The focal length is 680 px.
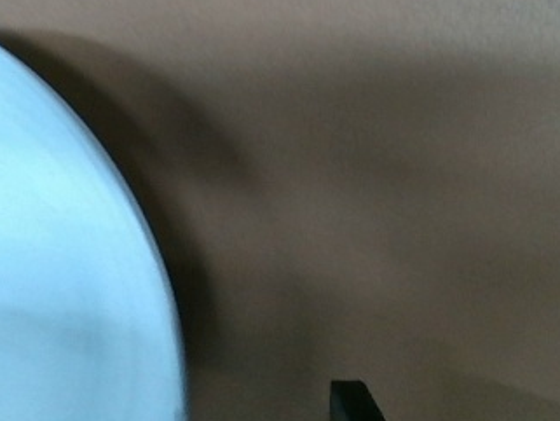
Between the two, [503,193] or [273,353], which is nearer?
[503,193]

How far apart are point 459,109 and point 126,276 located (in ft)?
0.32

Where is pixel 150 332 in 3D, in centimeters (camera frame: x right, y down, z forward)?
(-3.6, 3.4, 18.7)

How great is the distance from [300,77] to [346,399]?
0.07 meters

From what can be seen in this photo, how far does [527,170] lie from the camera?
0.522 feet

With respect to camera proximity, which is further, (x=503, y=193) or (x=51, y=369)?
(x=51, y=369)

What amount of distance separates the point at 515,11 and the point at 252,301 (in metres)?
0.10

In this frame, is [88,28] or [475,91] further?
[88,28]

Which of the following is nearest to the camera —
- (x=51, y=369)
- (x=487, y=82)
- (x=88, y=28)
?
(x=487, y=82)

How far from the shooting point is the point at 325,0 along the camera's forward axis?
0.16 m

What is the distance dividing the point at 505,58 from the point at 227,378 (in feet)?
0.36

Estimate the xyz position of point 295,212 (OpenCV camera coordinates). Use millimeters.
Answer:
(4, 0, 176)

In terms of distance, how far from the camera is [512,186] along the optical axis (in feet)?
0.53

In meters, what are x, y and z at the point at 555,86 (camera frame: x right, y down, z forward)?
(0.059, -0.027, 0.154)

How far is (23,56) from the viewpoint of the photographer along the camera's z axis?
18.8 cm

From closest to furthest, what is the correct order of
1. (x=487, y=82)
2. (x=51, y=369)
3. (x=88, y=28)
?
(x=487, y=82)
(x=88, y=28)
(x=51, y=369)

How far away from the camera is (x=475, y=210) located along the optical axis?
0.16 meters

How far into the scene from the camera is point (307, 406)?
187 mm

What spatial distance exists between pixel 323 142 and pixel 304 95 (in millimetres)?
13

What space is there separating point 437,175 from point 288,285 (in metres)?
0.05

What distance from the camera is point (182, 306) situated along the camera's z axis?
0.627ft

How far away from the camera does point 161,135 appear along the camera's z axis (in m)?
0.18

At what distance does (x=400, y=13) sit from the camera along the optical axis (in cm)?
15.9
